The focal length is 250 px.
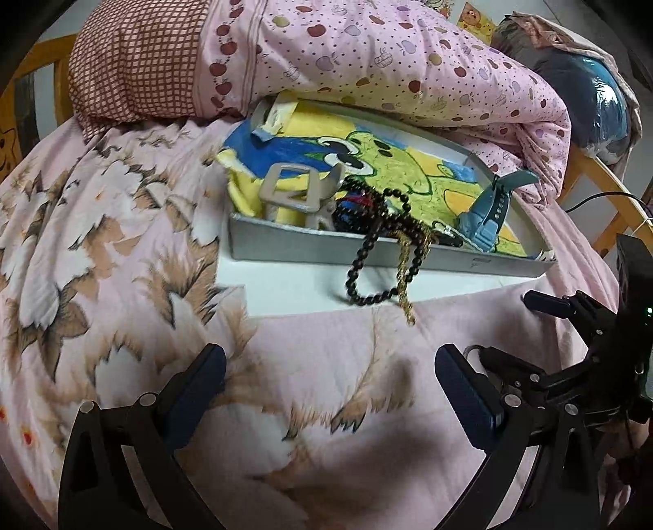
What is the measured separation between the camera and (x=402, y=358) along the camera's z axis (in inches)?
5.11

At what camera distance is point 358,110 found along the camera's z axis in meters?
0.29

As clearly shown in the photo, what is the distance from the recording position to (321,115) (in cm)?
28.4

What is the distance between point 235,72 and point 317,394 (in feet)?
0.98

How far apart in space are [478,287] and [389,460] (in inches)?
6.23

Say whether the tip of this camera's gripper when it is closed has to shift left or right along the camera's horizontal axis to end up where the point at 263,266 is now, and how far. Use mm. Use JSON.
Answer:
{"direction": "left", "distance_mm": 38}

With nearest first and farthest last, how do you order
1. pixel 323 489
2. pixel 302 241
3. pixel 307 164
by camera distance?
pixel 323 489 → pixel 302 241 → pixel 307 164

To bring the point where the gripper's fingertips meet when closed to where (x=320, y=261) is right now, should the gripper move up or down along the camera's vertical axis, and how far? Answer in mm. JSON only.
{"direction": "up", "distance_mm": 43}

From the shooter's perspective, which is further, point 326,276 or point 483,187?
point 483,187

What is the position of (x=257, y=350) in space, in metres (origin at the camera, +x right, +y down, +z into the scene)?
(-0.034, 0.037, 0.115)

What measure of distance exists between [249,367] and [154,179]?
7.27 inches

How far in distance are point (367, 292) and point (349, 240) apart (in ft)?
0.12

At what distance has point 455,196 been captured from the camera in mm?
280

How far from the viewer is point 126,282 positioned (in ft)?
0.35

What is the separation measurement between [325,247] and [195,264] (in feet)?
0.26

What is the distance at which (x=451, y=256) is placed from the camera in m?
0.17

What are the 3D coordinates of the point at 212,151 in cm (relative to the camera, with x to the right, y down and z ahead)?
(-10.8, -11.5, 19.6)

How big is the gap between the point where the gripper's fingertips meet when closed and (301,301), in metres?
0.03

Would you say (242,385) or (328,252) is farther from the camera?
(328,252)

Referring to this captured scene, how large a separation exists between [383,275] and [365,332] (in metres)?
0.05

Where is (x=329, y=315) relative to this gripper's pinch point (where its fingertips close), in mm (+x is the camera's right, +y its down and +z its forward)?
(1, -12, 7)

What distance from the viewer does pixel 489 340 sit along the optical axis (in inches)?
6.06

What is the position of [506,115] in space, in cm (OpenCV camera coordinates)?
(28.1, -25.2, 25.8)

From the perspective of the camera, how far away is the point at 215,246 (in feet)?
0.49

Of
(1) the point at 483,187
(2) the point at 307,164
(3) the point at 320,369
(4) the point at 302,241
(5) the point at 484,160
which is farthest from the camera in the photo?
(5) the point at 484,160

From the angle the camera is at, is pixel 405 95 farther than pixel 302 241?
Yes

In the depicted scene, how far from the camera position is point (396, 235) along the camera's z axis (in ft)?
0.47
